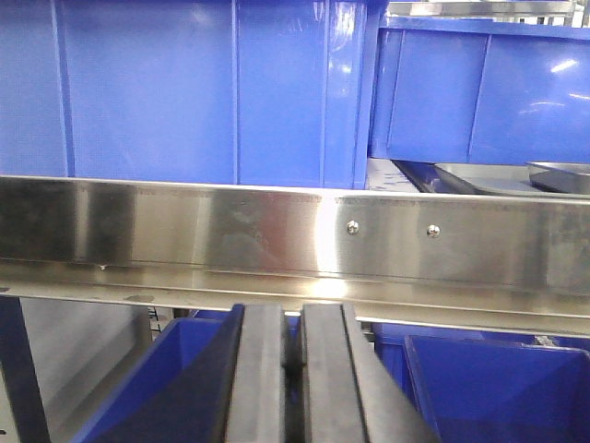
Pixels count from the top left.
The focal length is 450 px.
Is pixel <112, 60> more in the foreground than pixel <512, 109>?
Yes.
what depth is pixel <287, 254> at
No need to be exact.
About 33 cm.
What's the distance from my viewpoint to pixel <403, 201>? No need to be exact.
About 32 cm.
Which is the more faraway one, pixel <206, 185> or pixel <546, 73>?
Pixel <546, 73>.
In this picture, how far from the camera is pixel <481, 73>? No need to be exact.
About 57 cm.
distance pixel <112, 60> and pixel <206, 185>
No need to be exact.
About 12 cm.
